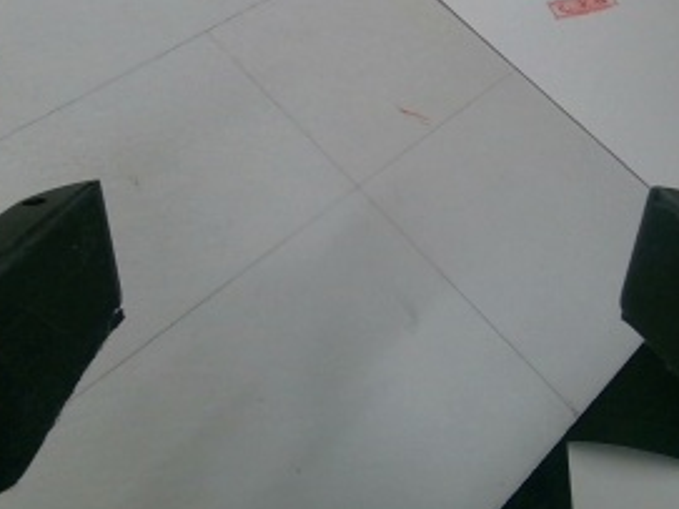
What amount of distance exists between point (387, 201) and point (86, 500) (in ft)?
0.44

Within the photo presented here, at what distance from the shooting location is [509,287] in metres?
0.19

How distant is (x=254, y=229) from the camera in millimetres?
188

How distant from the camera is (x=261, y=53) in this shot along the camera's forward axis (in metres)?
0.22

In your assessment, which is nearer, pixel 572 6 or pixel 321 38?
pixel 321 38

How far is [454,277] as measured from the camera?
19.1 centimetres

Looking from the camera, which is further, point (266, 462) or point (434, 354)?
point (434, 354)

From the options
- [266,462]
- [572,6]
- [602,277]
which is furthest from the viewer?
[572,6]

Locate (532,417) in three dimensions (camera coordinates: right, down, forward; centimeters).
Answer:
(6.2, 5.2, 17.5)

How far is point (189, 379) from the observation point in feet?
0.54

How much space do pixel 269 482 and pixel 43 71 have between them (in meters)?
0.17

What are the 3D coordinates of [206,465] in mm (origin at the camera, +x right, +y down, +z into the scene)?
(-38, 61, 156)

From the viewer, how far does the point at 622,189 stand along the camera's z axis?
21.7 centimetres

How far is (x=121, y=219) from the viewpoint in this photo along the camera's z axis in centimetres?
18.2

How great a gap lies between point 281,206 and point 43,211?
0.392 ft

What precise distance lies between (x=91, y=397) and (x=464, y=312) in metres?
0.12

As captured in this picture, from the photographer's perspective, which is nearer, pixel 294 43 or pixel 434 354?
pixel 434 354

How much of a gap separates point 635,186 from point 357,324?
0.13 m

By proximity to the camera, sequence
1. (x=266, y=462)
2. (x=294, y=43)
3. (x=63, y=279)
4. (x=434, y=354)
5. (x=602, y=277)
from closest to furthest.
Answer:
(x=63, y=279), (x=266, y=462), (x=434, y=354), (x=602, y=277), (x=294, y=43)

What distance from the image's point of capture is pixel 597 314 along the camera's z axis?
0.633 ft

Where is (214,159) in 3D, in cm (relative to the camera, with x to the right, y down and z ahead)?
(-4.5, -3.4, 19.7)

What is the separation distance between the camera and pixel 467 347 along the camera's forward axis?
7.14 inches

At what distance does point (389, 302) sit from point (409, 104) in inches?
3.34
